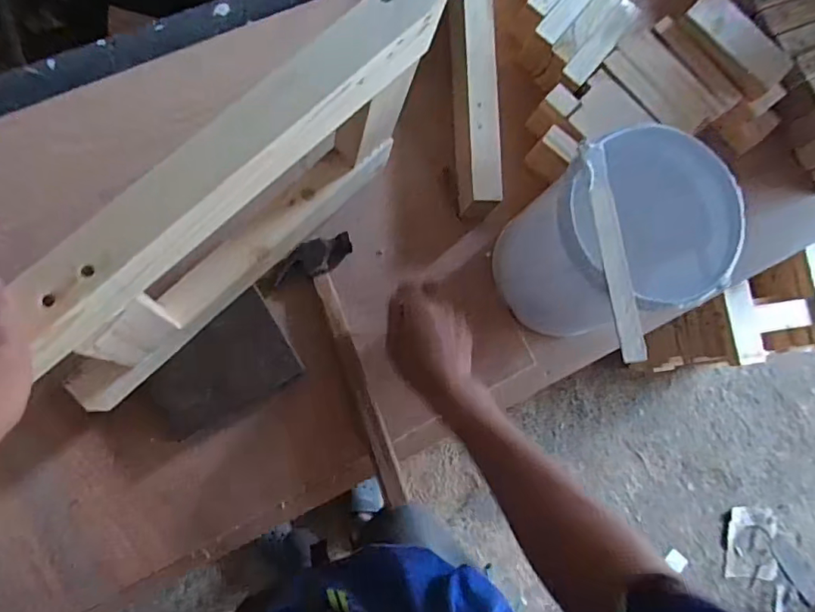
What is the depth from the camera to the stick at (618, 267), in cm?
47.2
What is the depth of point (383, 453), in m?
0.60
